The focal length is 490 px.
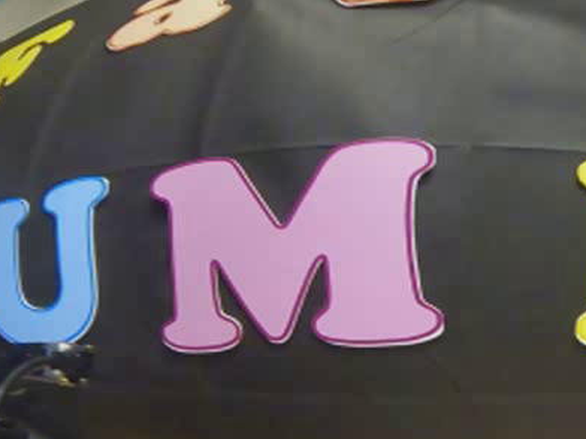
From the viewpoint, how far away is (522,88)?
545 millimetres

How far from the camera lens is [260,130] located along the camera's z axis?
630 millimetres

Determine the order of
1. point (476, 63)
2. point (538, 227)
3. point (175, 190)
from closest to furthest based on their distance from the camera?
point (538, 227), point (476, 63), point (175, 190)

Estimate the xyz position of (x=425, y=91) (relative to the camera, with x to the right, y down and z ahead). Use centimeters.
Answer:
(15.1, -18.9, 57.8)

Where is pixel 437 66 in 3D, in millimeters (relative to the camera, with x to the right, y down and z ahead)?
(164, -234, 583)

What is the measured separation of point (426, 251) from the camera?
0.54 meters

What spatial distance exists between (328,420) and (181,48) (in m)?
0.67

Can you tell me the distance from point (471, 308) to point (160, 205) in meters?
0.44

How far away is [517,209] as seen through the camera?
513 millimetres

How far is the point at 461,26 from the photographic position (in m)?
0.59

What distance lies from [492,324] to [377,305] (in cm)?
13.9

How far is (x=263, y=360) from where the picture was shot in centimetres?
57.9

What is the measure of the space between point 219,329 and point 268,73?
385mm

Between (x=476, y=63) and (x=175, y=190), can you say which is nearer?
(x=476, y=63)

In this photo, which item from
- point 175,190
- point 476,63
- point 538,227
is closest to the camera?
point 538,227

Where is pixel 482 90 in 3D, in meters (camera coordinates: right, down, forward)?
(0.219, -0.196, 0.559)

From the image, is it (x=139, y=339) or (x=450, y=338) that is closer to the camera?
(x=450, y=338)

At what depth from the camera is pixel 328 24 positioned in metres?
0.65

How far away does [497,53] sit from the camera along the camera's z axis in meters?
0.57

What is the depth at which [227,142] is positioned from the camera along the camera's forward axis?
2.102 feet

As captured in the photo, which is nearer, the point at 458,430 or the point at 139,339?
the point at 458,430

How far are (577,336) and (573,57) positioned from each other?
43.3 cm

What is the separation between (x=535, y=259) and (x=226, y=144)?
43.5 centimetres
